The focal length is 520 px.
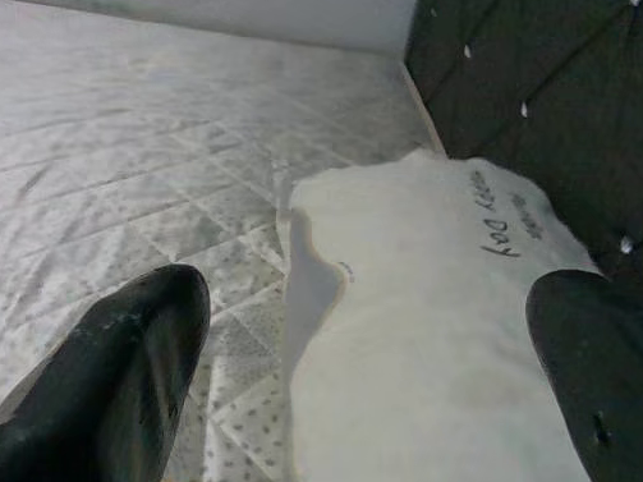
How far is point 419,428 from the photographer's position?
0.324 meters

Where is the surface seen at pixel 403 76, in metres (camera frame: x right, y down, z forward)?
(0.193, -0.386, 1.231)

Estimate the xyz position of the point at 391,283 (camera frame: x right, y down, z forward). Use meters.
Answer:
(0.057, 0.035, 0.422)

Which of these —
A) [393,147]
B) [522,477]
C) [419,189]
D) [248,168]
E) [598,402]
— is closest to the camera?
[598,402]

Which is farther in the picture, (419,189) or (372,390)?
(419,189)

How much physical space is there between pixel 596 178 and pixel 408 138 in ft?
1.595

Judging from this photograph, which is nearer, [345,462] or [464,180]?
[345,462]

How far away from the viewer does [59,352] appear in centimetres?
6.7

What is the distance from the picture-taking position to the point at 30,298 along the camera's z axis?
552mm

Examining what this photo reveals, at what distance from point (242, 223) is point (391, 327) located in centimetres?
37.4

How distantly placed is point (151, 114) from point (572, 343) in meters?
0.926

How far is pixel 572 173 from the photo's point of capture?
1.892ft

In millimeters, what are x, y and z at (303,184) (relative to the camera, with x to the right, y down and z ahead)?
(-22, -69, 651)

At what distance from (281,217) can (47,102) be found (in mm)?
475

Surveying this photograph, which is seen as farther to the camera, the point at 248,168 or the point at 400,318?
the point at 248,168

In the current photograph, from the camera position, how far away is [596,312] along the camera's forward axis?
0.078m

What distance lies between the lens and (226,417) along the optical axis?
0.485 metres

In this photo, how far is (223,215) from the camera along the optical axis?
71.9 centimetres

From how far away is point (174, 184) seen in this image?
0.758m

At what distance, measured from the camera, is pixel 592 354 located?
0.078m

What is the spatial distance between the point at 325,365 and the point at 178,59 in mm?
920

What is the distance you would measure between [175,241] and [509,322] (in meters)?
0.438

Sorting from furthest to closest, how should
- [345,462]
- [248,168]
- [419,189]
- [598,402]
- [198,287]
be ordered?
[248,168]
[419,189]
[345,462]
[198,287]
[598,402]
